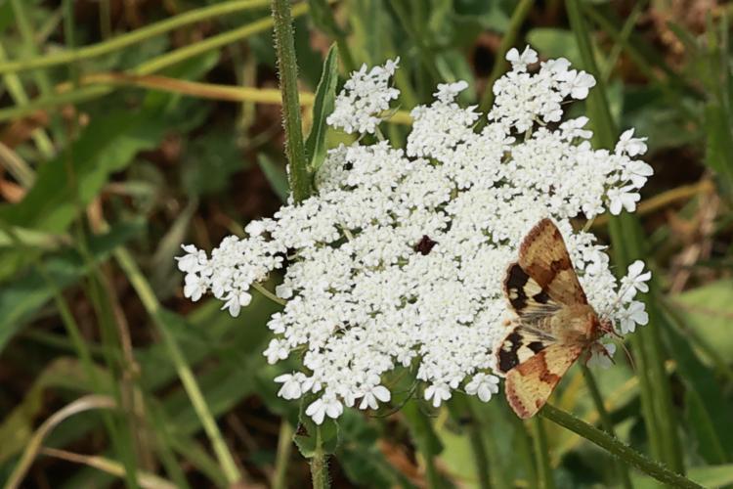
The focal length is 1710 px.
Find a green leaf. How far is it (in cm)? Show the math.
Position in the image: (323, 111)
Edges: (311, 172), (334, 44)
Apparent size = √((334 − 311)² + (172 − 44)²) = 130 px
Physical size ≈ 1.9 cm
Depth = focal length × physical size / apparent size = 1710 × 1.9 / 130 = 25.0 cm
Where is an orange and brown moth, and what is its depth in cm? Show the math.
Position in the image: (543, 321)
Edges: (536, 413), (553, 223)
Apparent size = √((553 − 536)² + (413 − 223)²) = 191 px
Physical size ≈ 2.6 cm
Depth = focal length × physical size / apparent size = 1710 × 2.6 / 191 = 23.3 cm
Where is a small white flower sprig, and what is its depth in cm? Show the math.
Position in the image: (429, 239)
Edges: (265, 352), (632, 133)
Apparent size = √((632 − 265)² + (352 − 133)²) = 427 px
Physical size ≈ 6.2 cm
Depth = focal length × physical size / apparent size = 1710 × 6.2 / 427 = 24.8 cm
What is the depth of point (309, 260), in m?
0.25
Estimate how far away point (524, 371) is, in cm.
22.4
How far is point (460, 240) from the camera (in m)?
0.25
